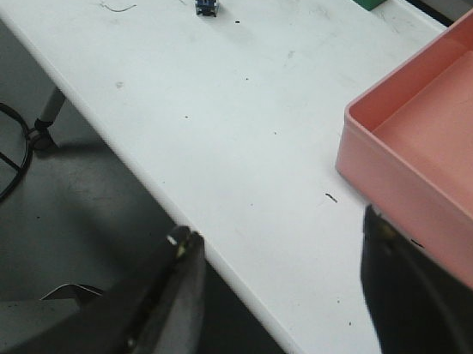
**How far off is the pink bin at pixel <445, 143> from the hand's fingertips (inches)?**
Around 17.3 inches to the pink bin at pixel <445, 143>.

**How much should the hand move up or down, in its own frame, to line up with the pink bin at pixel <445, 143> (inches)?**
In the gripper frame, the vertical correction needed to align with the pink bin at pixel <445, 143> is 4.4 inches down.

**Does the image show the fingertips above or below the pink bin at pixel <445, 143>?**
In the image, the fingertips are below the pink bin at pixel <445, 143>.

